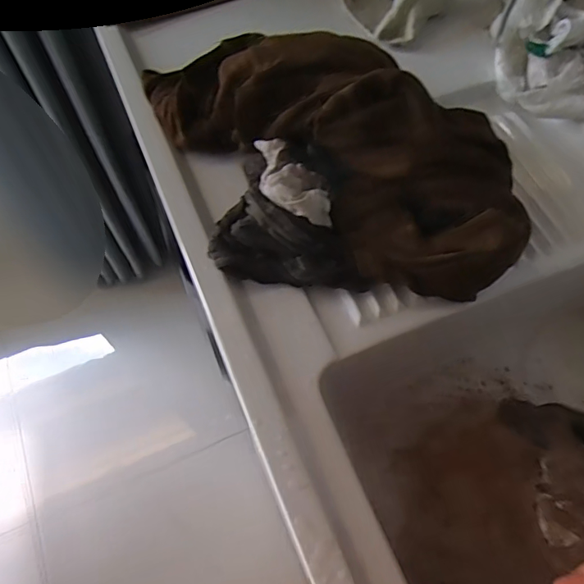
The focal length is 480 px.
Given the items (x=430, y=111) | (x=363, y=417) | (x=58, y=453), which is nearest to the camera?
(x=430, y=111)

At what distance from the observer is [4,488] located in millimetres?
1236

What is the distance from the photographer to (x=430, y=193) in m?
0.39

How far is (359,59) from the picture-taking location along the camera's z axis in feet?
1.33

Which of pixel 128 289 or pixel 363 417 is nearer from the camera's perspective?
pixel 363 417

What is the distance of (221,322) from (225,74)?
216 mm

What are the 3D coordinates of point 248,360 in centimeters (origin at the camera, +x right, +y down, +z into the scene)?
(-3.4, 5.4, 37.6)

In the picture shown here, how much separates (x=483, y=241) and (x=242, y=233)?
0.19 metres

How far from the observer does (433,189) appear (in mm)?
386

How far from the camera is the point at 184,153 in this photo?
1.574ft

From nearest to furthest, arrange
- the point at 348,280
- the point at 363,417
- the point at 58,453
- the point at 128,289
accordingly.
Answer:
the point at 348,280
the point at 363,417
the point at 58,453
the point at 128,289

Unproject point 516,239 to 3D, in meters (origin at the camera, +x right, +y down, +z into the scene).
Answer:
(0.176, -0.041, 0.376)

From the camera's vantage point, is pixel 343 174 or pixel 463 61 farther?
pixel 463 61

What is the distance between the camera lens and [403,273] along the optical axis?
393 millimetres

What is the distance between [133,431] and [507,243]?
1219mm

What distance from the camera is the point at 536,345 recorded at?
21.15 inches

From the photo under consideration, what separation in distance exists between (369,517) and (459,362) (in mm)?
248

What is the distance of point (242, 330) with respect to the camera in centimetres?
38.8

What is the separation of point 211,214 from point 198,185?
3.6 cm

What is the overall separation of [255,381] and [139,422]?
1.11 m

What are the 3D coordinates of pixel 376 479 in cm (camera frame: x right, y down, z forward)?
(8.1, 18.0, 46.0)

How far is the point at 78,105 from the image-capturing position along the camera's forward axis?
922 mm

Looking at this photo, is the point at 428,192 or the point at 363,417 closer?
the point at 428,192
